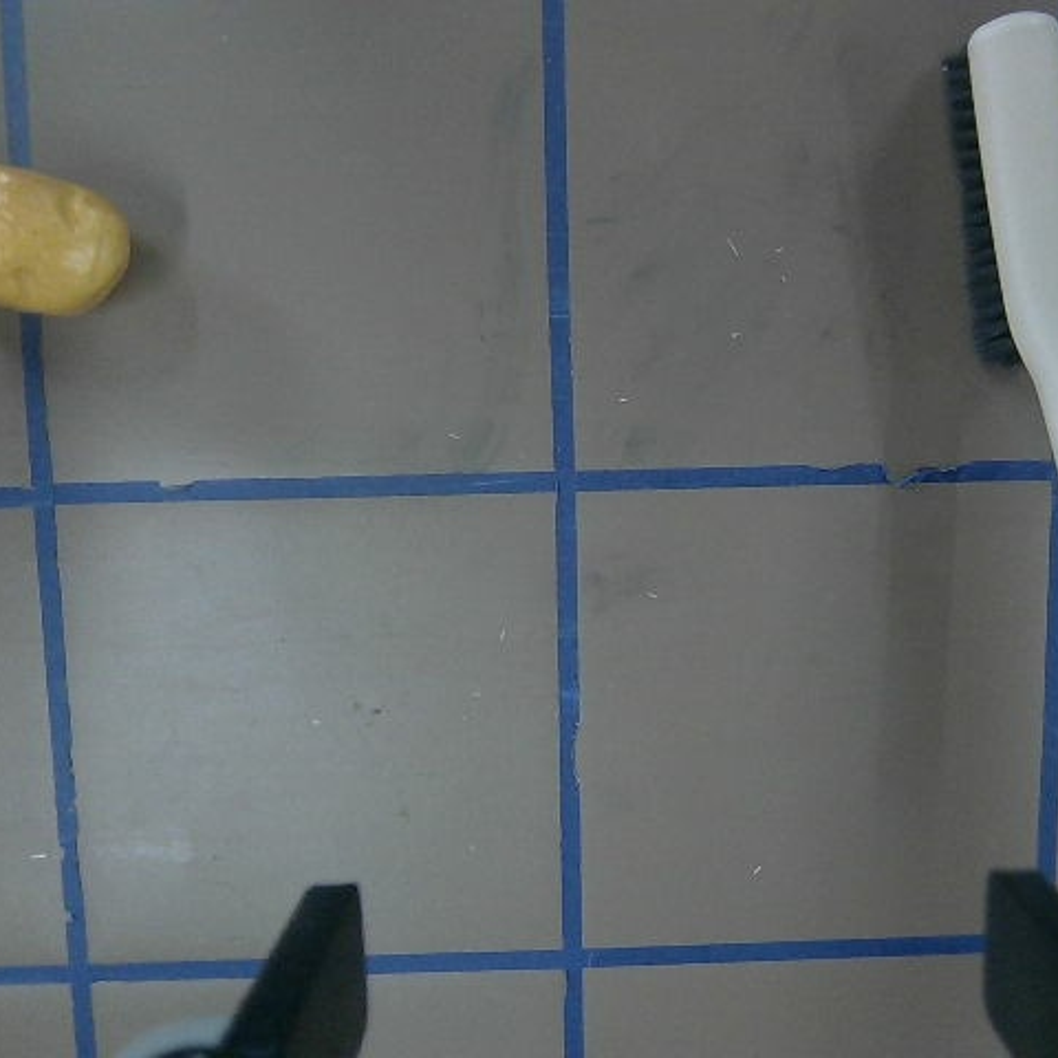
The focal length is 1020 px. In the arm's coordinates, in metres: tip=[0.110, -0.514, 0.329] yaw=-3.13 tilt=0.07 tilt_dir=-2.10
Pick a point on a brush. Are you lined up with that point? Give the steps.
Brush: pixel (1010, 89)
Where the gripper would land: (599, 620)
Offset right in the picture ≈ 0.173 m
Offset up in the picture ≈ 0.224 m
Picture right, in the arm's axes = (cos(yaw), sin(yaw)) = (cos(-3.13), sin(-3.13)) = (-1.000, -0.012)
Picture up, in the arm's axes = (-sin(yaw), cos(yaw)) = (0.012, -1.000)
Move = offset right × picture right + offset up × picture up = 0.173 × (-1.000, -0.012) + 0.224 × (0.012, -1.000) = (-0.170, -0.226) m
Target = tip + move = (0.110, -0.514) + (-0.170, -0.226) = (-0.060, -0.740) m
Length of the move = √((-0.170)² + (-0.226)²) = 0.283 m
Lined up (within 0.02 m)? 0.283 ≥ 0.02, so no
